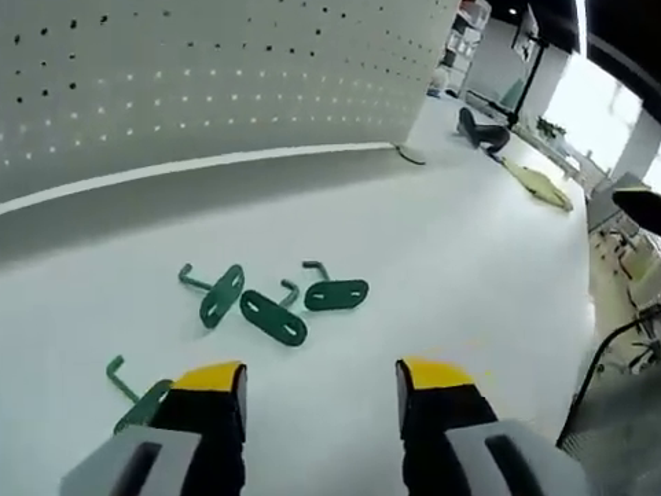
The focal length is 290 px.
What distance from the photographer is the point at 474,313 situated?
0.231 meters

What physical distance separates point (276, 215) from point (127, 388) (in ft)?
0.603

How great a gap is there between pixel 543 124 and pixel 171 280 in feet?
13.414

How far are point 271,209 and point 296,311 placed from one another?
10.5 cm

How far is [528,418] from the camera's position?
0.530 feet

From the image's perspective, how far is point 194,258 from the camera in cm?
18.9

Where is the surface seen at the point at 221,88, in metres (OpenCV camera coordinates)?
(-0.099, -0.145, 0.224)

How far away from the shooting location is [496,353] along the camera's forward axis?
0.670ft

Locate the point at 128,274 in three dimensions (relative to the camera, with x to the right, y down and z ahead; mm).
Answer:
(-135, 20, 161)

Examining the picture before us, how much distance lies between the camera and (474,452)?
5.1 centimetres

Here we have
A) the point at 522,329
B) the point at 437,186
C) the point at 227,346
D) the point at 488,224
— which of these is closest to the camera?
the point at 227,346

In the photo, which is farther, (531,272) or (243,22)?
(531,272)

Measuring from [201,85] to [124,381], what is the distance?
23.6cm

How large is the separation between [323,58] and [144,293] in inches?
11.01

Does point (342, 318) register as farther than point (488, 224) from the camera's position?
No

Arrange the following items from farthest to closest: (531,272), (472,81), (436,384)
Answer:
(472,81), (531,272), (436,384)

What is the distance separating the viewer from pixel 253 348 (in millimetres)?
159

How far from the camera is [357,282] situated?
0.190m

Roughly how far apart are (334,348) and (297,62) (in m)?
0.264

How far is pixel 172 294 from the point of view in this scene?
6.47 inches

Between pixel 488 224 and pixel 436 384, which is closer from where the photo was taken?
pixel 436 384

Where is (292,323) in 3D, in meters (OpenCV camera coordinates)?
(-0.021, 0.043, 0.159)

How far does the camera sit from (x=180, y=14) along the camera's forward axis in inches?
5.84
